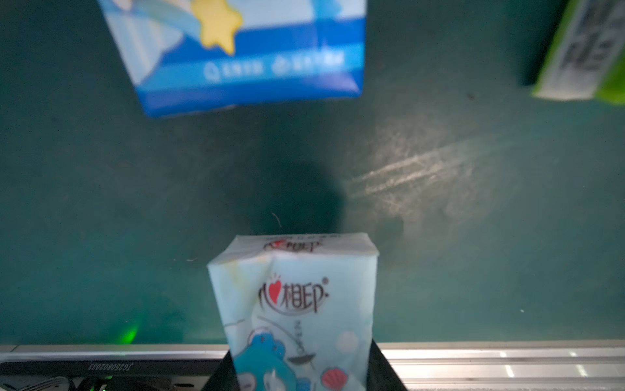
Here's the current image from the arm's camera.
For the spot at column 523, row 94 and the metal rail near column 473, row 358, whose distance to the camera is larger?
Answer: the metal rail near column 473, row 358
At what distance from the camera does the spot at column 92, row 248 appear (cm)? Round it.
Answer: 11 centimeters
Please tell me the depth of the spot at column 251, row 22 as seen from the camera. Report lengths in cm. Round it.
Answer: 4 centimeters
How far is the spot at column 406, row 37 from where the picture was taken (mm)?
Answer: 62 millimeters
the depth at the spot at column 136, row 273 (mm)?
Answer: 118 millimeters
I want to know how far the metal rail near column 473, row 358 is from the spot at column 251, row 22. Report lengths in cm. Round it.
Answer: 22 centimeters
